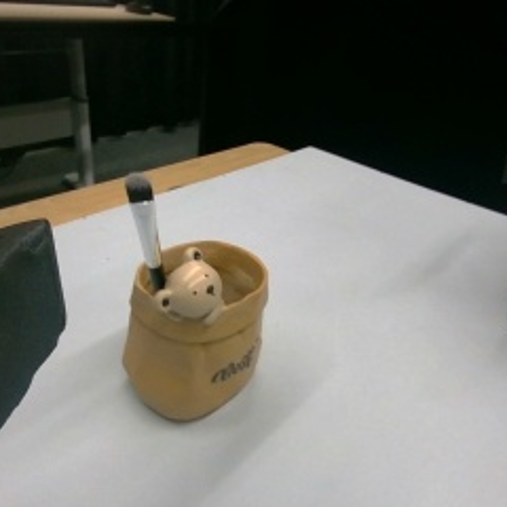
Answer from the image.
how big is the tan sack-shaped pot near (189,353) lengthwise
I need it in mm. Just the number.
106

